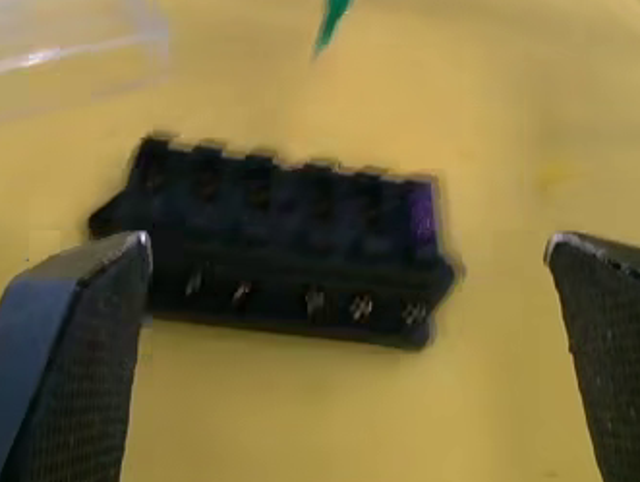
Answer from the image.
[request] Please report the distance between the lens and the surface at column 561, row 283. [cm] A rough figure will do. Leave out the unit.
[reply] 10
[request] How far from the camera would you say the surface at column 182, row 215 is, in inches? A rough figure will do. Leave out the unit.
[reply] 8
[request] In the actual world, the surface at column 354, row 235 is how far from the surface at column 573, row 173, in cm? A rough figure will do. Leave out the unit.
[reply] 12
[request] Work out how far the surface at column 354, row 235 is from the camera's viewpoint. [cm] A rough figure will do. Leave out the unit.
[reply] 21
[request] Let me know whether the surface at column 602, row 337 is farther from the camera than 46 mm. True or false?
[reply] true
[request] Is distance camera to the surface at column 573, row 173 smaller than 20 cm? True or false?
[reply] false
